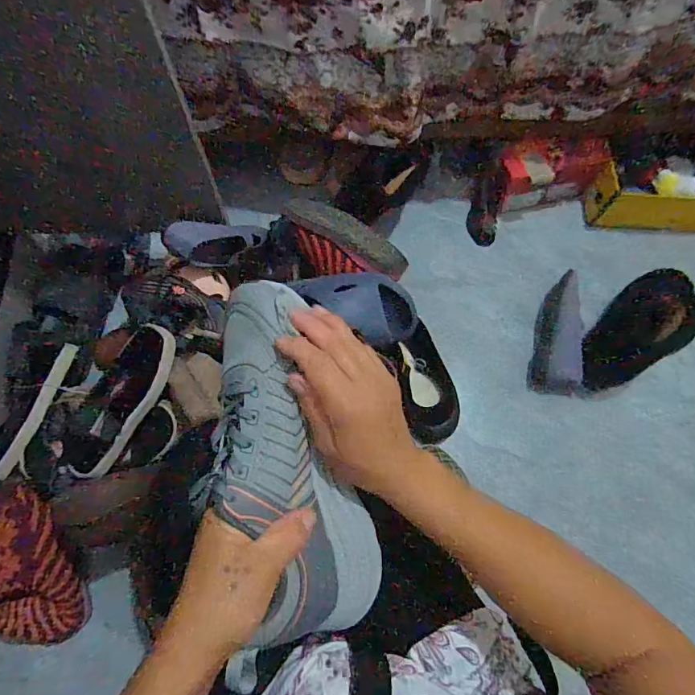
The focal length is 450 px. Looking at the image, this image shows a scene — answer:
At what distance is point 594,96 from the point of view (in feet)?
2.451

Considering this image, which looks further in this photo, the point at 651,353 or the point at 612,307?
the point at 612,307

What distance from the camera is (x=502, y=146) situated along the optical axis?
822 millimetres

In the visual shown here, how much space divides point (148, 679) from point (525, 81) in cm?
85.3

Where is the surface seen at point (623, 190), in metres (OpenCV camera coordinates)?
(0.529, -0.301, 0.875)

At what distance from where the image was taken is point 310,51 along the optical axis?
64.2 cm

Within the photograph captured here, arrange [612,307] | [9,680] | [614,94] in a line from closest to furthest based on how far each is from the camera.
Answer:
1. [9,680]
2. [614,94]
3. [612,307]

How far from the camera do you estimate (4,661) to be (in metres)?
0.609

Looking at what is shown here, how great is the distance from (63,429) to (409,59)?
0.728 meters

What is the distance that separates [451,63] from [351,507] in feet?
2.147

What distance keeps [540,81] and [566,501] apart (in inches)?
26.51

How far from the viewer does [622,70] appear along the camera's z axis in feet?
2.308

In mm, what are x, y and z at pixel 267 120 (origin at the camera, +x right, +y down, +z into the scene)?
(-124, -353, 706)

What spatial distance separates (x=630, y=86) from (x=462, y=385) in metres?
0.558

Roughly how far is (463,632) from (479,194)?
2.454 feet

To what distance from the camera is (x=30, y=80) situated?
477mm

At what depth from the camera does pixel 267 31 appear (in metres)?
0.620

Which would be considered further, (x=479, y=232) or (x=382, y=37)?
(x=479, y=232)

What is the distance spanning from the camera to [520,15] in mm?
622

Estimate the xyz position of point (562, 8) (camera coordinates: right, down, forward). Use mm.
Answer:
(291, -458, 617)

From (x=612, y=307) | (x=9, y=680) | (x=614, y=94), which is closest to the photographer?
(x=9, y=680)

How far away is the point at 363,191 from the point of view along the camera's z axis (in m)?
0.818
